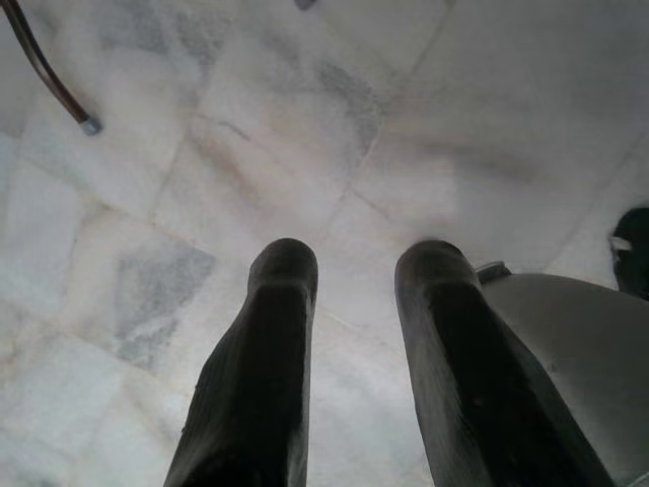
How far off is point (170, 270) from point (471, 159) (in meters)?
0.490

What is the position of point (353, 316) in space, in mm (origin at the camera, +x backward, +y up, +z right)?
(-631, -112, 38)

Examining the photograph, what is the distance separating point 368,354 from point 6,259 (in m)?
0.637

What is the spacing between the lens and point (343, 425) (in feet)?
2.148

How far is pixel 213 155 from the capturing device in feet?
2.073

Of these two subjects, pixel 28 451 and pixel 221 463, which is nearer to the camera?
pixel 221 463

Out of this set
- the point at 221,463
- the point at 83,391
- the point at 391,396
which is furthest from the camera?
the point at 83,391

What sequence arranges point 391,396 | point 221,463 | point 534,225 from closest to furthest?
1. point 221,463
2. point 534,225
3. point 391,396

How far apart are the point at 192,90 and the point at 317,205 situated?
10.28 inches

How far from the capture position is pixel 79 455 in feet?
2.403

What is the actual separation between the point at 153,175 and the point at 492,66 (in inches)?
20.85

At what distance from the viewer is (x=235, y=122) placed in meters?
0.622

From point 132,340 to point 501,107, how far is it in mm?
680

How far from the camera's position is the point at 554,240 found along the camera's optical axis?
1.893ft

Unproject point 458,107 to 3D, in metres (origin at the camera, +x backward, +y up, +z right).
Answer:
(-0.580, 0.191, 0.184)

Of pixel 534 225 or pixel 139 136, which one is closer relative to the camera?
pixel 534 225

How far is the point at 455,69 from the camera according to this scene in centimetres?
58.2

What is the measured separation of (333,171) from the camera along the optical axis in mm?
609

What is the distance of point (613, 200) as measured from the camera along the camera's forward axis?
1.848 ft

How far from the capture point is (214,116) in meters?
0.626

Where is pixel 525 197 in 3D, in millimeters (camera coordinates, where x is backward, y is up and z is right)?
(-577, 64, 277)

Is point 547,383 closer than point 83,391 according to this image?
Yes

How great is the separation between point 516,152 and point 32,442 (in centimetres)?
95.0
